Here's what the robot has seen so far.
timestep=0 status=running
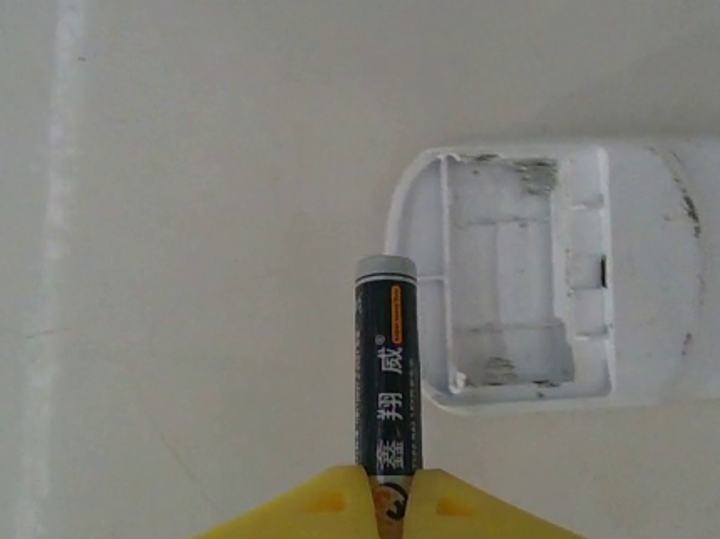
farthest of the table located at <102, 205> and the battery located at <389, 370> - the table
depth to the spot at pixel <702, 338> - 5.1 inches
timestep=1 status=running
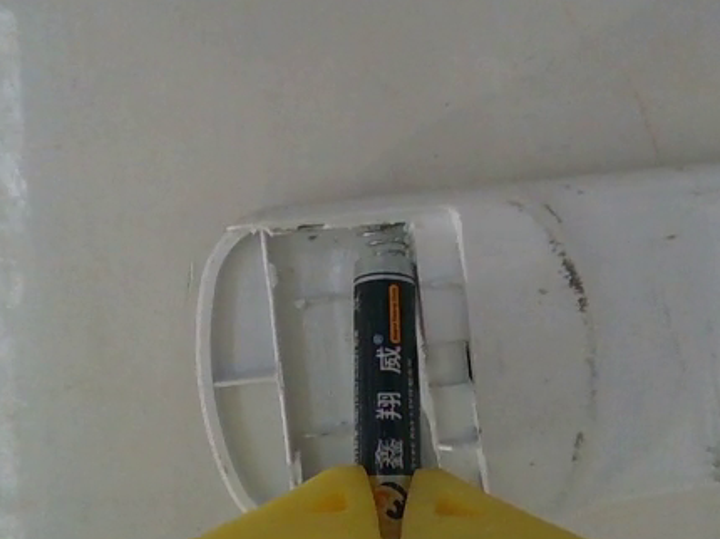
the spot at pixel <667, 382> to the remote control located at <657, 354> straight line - 0.2 inches
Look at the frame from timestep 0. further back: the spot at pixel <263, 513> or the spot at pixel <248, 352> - the spot at pixel <248, 352>
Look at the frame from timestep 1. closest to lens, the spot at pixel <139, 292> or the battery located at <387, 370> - the battery located at <387, 370>
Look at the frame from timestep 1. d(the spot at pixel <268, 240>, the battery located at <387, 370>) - 1.1 inches
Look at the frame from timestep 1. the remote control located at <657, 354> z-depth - 4.1 inches
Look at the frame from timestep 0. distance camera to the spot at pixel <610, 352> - 5.1 inches
